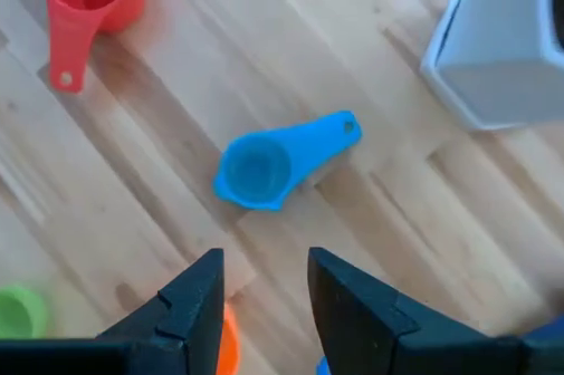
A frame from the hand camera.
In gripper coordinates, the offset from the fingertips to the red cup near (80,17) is 13.5 centimeters to the left, 9.3 centimeters up and 22.7 centimeters forward.
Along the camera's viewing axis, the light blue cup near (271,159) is 31.4 centimeters out.
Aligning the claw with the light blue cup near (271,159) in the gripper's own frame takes 2.1 centimeters to the right and 2.0 centimeters down.
